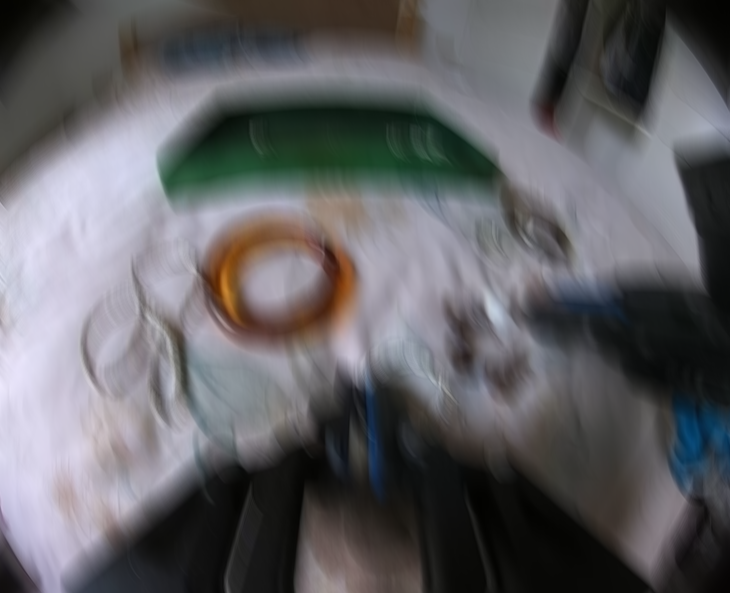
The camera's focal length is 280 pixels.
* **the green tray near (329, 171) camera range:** 19.8 cm
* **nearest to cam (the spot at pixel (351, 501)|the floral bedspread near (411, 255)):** the spot at pixel (351, 501)
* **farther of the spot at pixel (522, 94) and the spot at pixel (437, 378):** the spot at pixel (522, 94)
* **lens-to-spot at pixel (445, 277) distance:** 15.7 cm
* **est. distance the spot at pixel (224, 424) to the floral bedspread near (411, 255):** 13.5 cm
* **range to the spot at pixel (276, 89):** 44.4 cm
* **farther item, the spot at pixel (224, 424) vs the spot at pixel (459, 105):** the spot at pixel (459, 105)
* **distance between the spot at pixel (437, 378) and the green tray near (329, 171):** 16.8 cm
